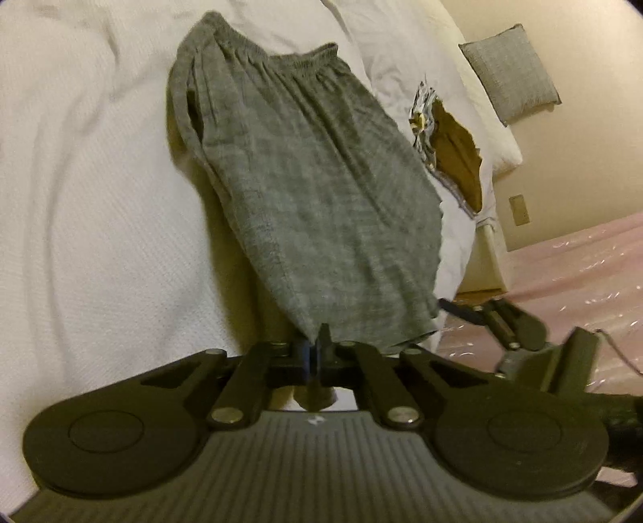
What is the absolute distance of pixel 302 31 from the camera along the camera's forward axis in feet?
1.237

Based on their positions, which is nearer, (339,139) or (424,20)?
(339,139)

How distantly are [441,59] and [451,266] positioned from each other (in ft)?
2.845

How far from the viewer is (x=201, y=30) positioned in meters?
0.215

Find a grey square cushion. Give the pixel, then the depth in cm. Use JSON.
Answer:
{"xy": [510, 77], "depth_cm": 94.9}

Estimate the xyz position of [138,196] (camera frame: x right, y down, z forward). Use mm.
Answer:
(-112, -38, 161)

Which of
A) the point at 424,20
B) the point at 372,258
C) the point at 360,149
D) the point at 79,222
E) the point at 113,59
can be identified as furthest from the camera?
the point at 424,20

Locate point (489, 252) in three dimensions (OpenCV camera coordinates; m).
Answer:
(0.743, -0.022, 1.143)

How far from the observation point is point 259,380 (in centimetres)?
7.7

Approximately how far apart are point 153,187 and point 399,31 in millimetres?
736

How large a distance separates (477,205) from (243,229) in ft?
2.329

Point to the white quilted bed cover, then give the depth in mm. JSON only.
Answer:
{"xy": [80, 221], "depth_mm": 131}

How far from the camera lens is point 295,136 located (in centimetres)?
27.4

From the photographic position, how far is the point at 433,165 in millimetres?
580

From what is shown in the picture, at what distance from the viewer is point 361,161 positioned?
35.3 cm

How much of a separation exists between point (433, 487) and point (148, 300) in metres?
0.163

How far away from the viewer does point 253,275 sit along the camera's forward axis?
21.2cm

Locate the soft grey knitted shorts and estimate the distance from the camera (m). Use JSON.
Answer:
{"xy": [306, 177], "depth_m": 0.262}

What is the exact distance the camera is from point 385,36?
0.540m

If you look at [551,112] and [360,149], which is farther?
[551,112]

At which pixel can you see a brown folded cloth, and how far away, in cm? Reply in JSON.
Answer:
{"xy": [458, 153], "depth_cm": 66.2}
